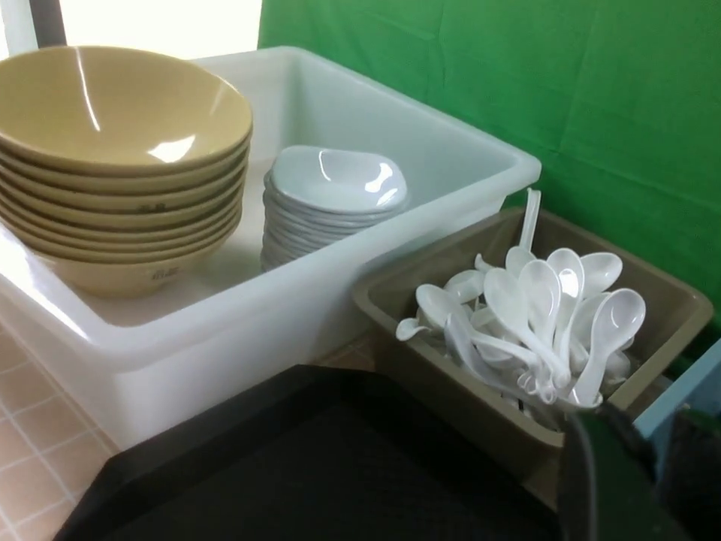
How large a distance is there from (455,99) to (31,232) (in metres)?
0.479

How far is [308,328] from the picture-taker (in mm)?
570

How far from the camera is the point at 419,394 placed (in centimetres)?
57.0

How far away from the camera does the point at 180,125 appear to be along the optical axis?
655mm

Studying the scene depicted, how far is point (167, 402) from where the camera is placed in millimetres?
490

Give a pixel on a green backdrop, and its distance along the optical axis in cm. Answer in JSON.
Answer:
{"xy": [646, 113], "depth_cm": 63.9}

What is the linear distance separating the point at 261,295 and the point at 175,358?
0.070 meters

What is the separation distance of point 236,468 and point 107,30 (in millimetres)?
783

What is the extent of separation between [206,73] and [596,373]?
445 mm

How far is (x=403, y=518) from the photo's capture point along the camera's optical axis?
500 mm

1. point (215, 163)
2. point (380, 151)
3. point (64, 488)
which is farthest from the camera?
point (380, 151)

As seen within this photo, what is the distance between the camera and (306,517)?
19.30 inches

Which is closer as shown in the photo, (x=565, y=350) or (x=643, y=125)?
(x=565, y=350)

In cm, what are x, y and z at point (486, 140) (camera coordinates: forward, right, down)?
(73.9, 13.7, -14.2)

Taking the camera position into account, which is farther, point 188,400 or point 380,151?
point 380,151

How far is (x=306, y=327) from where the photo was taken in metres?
0.566

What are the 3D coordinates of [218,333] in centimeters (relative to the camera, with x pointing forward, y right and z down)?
(44.8, -9.2, 4.2)

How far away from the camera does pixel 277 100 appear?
0.911m
